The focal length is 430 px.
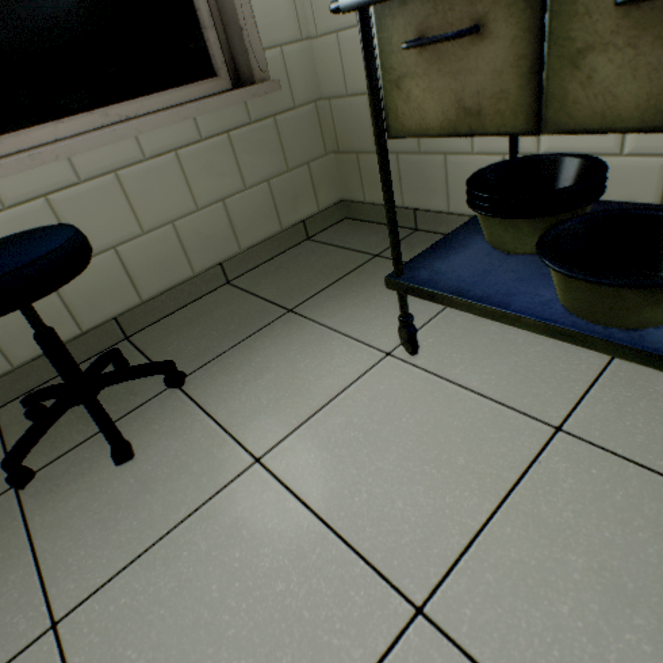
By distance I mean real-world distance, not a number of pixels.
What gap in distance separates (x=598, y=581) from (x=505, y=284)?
59 cm

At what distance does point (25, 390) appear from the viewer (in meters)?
1.56

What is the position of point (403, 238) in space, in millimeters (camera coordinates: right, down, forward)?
(332, -431, 1997)

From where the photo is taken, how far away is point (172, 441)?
3.96 feet

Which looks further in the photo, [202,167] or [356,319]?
[202,167]

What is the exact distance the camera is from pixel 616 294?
2.45 ft

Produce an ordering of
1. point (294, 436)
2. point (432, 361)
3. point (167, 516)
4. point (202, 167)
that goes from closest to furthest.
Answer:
point (167, 516) → point (294, 436) → point (432, 361) → point (202, 167)

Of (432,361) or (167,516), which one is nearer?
(167,516)

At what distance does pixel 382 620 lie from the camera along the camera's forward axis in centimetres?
75

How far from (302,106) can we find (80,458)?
172 centimetres

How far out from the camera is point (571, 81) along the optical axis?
654mm

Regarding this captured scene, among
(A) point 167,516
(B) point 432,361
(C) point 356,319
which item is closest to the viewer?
(A) point 167,516

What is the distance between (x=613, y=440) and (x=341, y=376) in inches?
26.5

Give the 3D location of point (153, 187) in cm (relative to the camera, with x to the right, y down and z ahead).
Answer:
(-70, -57, 167)

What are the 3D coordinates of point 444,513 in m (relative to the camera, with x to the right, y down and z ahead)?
(0.22, 0.36, 0.88)

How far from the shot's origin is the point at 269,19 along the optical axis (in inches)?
69.7

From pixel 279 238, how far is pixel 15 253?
1.26 m

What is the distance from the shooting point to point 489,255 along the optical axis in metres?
1.15

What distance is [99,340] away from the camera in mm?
1686

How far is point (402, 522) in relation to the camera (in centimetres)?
88

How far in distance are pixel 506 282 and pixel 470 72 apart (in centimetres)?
46

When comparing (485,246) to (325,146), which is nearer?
(485,246)

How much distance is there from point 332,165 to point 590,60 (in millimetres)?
1706
